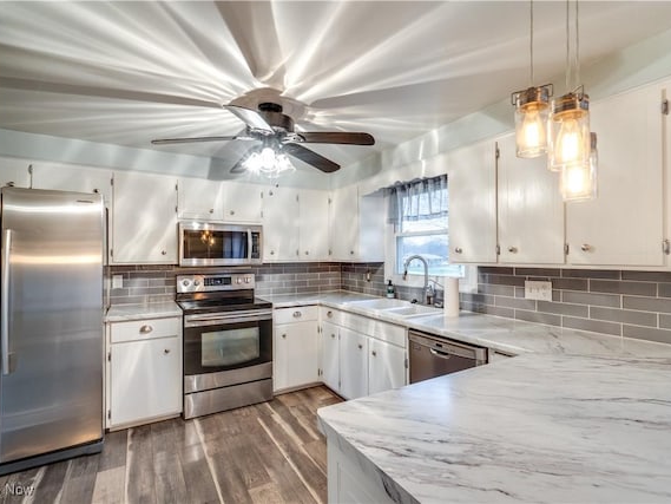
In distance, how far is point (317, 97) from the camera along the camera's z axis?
206 cm

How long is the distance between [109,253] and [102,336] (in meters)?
0.79

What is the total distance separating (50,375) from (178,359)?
0.83m

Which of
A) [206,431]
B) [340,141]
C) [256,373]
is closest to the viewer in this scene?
[340,141]

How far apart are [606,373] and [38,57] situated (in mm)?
2828

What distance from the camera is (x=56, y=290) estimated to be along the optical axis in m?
2.30

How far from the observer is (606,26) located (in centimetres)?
143

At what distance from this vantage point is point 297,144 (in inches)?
89.0

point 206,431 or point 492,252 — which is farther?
point 206,431

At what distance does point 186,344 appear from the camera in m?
2.90

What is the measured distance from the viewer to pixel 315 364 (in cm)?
351

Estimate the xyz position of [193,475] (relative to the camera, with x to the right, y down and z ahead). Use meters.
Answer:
(-0.87, 1.38, 2.17)

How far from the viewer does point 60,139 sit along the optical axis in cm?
284

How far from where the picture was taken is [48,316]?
228 centimetres

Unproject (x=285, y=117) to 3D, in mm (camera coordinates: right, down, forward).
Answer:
(-272, -746, 1927)

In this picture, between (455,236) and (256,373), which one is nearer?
(455,236)

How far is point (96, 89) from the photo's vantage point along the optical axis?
201 centimetres

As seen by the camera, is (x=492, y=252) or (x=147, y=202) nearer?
(x=492, y=252)

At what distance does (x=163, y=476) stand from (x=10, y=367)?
113cm

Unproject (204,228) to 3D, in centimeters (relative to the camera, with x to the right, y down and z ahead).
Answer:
(-124, -22, 332)

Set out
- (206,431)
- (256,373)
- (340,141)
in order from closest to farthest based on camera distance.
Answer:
(340,141)
(206,431)
(256,373)

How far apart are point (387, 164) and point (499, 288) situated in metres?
1.46

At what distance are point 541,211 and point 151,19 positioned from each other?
209 cm
